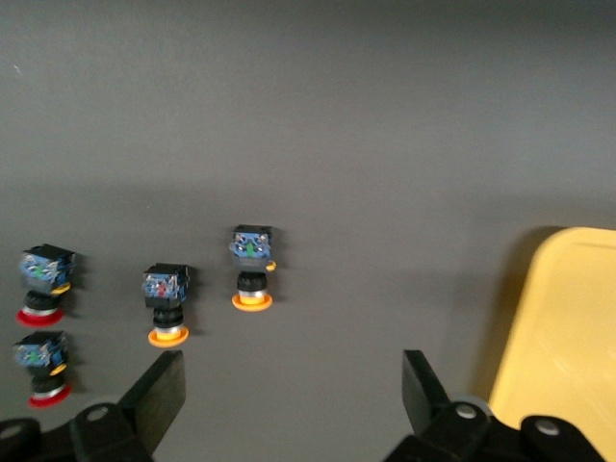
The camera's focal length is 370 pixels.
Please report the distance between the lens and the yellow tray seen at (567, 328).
0.383 meters.
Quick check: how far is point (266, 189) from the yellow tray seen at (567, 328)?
0.341 meters.
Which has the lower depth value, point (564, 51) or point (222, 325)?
Point (564, 51).
